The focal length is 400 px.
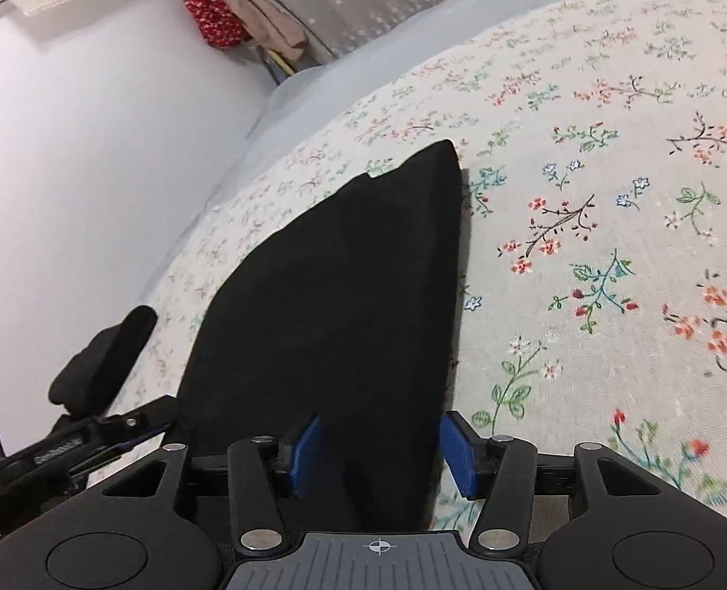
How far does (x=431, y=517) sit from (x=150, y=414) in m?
0.21

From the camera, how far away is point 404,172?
0.862 feet

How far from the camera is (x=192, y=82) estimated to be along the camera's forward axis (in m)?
1.78

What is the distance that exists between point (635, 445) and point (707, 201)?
0.11 metres

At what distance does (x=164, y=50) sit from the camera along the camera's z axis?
65.66 inches

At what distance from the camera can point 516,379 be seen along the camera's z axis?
0.468 ft

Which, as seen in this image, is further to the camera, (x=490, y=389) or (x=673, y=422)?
(x=490, y=389)

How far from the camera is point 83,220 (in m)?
1.27

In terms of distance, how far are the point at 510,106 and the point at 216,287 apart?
1.273ft

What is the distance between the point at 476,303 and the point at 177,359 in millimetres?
372

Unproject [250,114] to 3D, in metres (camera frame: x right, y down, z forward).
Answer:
(-0.637, -1.015, 2.042)

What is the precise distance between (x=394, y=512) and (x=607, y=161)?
195mm

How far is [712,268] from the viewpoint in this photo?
4.25 inches

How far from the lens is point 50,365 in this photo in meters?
1.07

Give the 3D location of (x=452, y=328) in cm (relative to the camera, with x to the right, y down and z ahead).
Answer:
(4.0, 1.5, 17.9)

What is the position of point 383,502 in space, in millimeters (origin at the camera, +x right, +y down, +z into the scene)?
(6, 68, 120)

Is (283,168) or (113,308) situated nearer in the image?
(283,168)

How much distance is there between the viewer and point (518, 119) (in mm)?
259

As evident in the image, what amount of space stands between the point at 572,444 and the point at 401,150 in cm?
30.4

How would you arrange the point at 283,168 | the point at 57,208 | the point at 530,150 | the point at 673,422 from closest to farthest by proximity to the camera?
the point at 673,422 → the point at 530,150 → the point at 283,168 → the point at 57,208

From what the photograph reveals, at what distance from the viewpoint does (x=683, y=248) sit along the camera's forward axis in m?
0.12

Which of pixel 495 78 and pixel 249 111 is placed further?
pixel 249 111

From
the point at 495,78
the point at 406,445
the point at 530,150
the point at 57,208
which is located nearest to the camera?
the point at 406,445
